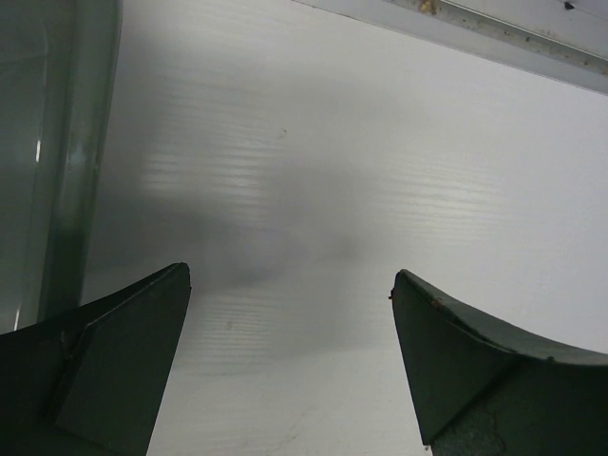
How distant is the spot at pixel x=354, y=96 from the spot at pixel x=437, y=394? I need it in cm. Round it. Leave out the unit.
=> 13
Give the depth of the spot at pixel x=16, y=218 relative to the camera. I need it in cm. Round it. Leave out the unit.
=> 14
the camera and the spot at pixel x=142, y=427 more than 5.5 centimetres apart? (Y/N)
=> Y
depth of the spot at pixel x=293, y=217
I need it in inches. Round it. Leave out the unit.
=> 7
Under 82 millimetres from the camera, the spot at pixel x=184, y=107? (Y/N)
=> N
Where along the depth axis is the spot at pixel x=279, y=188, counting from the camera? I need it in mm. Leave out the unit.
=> 169
